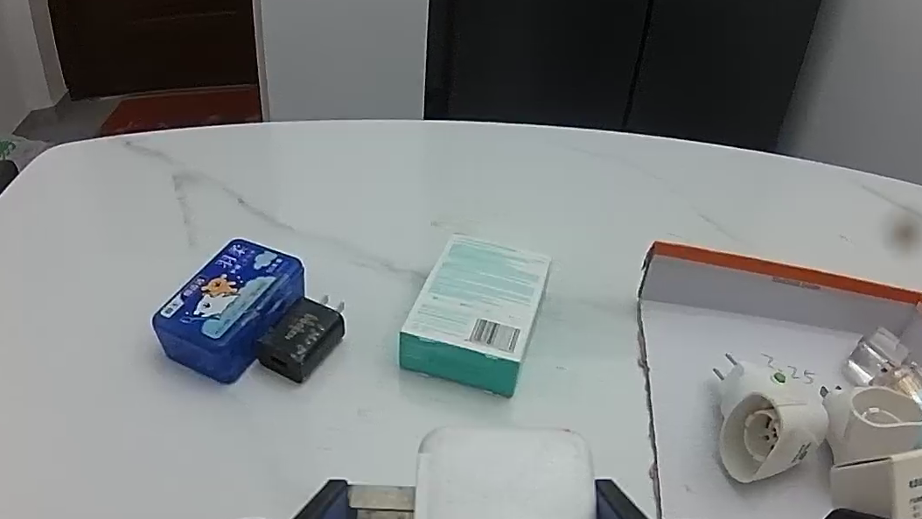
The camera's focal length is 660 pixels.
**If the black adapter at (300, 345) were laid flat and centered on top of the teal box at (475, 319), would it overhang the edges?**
no

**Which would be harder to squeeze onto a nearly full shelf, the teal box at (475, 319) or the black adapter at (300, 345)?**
the teal box

